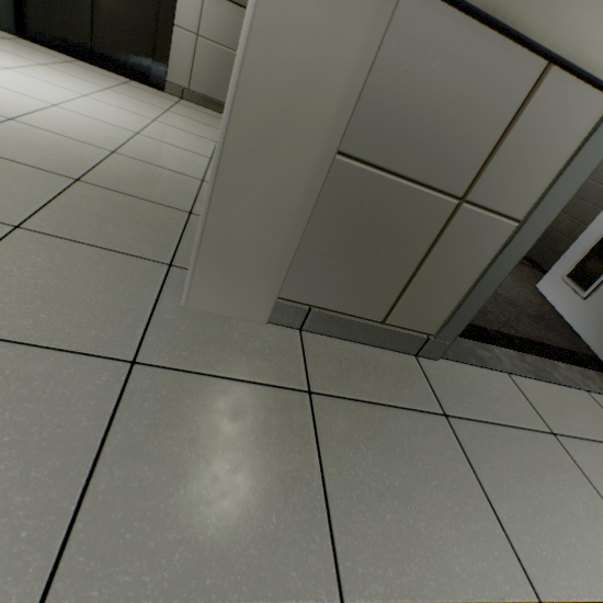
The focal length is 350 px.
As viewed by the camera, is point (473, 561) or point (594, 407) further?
point (594, 407)

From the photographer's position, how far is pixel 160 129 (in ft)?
8.59

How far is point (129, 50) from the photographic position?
3596 millimetres

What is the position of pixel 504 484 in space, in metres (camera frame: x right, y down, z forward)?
(0.60, 0.54, 1.06)

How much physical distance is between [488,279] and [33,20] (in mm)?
4724

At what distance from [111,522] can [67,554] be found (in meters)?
0.07

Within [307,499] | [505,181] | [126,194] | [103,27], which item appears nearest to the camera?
[307,499]

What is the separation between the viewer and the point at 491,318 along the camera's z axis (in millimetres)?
2030

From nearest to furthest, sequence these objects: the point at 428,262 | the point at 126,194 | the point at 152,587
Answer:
the point at 152,587
the point at 428,262
the point at 126,194

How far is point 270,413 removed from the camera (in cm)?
94

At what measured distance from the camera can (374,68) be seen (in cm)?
84

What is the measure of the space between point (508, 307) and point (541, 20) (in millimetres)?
1821

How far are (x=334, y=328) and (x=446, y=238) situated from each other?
19.1 inches

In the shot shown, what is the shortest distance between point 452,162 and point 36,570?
1.25m

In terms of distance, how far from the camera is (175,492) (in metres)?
0.71

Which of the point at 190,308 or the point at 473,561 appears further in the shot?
the point at 190,308

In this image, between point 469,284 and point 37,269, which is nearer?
point 37,269

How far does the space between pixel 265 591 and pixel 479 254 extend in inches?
43.3

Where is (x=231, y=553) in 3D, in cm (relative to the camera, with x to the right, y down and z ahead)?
(-13, 47, 66)

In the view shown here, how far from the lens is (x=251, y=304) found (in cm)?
118

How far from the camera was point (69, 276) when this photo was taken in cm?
107

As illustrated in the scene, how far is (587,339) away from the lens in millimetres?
2245

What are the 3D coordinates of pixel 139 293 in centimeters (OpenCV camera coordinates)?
(-53, -3, 113)
